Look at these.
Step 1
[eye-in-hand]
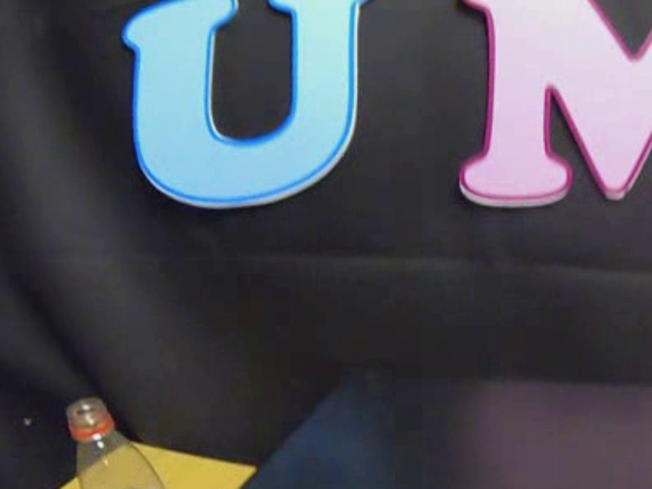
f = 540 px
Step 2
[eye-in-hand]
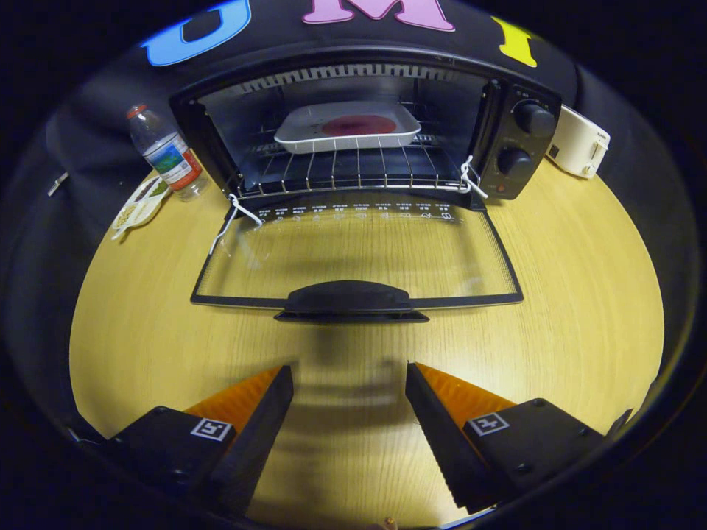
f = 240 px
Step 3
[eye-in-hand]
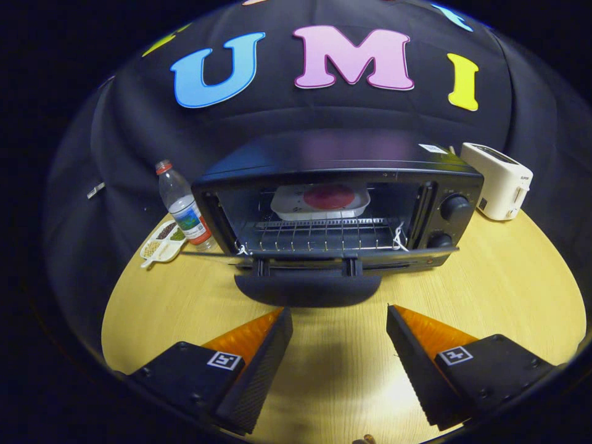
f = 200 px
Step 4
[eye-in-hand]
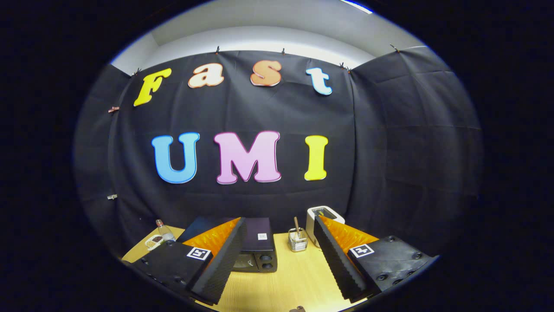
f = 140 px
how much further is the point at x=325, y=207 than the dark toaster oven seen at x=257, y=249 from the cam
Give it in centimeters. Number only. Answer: 33.2
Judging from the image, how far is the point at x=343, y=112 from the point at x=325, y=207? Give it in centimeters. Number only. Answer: 73.0
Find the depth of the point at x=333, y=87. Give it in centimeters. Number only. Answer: 87.1
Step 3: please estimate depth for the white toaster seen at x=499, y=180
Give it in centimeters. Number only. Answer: 25.6
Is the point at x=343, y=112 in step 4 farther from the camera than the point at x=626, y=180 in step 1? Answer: yes
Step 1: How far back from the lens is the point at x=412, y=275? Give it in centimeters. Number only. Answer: 57.2
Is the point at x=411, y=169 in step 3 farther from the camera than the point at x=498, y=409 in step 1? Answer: no
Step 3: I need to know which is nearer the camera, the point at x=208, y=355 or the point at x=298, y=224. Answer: point at x=208, y=355
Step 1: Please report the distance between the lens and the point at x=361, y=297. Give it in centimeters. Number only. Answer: 59.2
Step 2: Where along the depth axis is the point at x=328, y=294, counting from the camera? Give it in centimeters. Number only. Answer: 16.7
